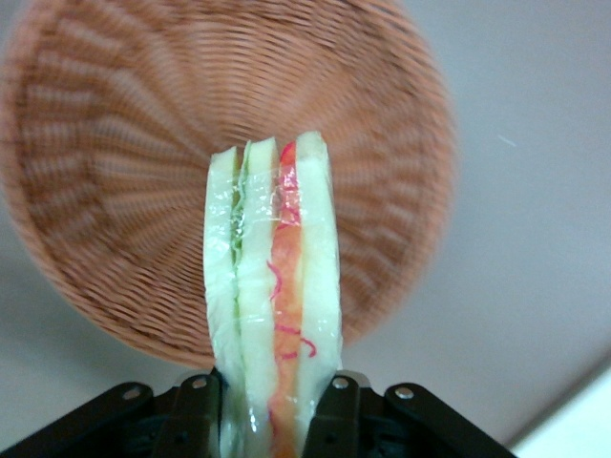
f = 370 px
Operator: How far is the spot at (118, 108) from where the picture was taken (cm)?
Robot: The spot at (118, 108) sits about 26.2cm away.
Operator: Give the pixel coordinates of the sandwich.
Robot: (278, 287)
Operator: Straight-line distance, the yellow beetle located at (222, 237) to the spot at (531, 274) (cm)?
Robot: The camera can't see the yellow beetle from here.
